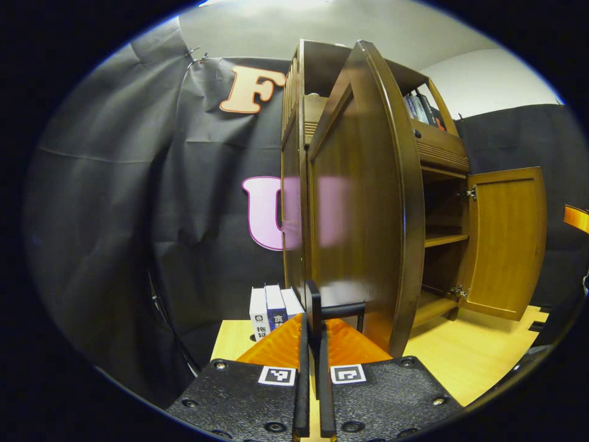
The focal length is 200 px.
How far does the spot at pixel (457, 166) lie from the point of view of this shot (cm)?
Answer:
40.9 cm, roughly.
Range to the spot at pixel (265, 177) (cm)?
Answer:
Close to 68.4 cm.
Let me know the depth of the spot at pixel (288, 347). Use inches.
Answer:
About 3.3 in from the camera.
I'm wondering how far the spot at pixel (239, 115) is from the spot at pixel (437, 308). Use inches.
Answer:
That's roughly 42.3 in.
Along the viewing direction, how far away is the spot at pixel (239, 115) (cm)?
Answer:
The spot at pixel (239, 115) sits about 63.2 cm away.
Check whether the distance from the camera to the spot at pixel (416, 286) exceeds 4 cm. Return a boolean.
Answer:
True
